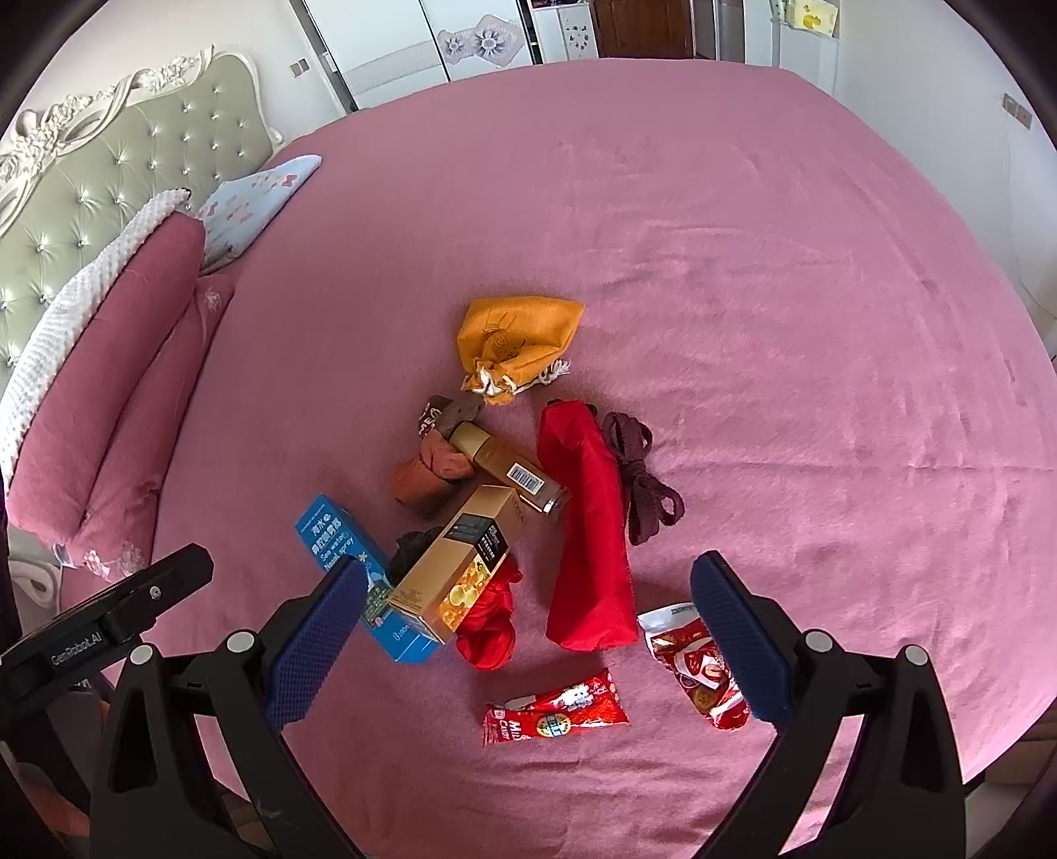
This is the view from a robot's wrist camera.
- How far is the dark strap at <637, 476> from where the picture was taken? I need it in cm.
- about 28.3 centimetres
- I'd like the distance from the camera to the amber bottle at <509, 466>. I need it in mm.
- about 321 millimetres
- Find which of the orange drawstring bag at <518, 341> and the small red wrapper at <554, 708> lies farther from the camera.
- the orange drawstring bag
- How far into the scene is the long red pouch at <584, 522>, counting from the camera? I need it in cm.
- about 26.3 centimetres
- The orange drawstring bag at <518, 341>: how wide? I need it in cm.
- about 10.5 centimetres
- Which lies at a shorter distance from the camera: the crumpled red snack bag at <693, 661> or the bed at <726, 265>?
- the crumpled red snack bag
